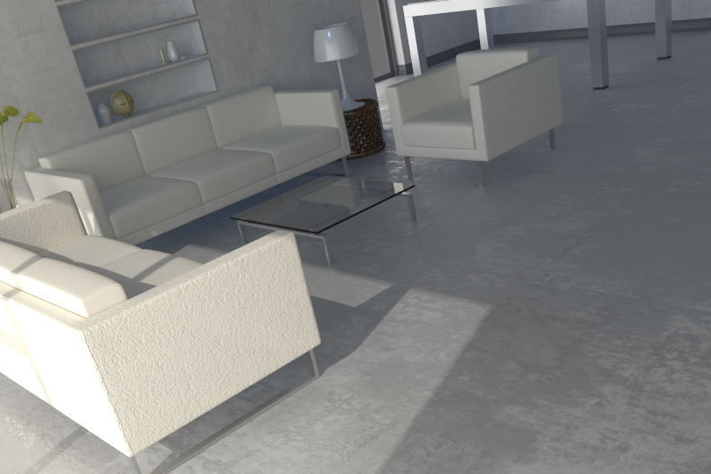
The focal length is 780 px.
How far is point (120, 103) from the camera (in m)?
5.07
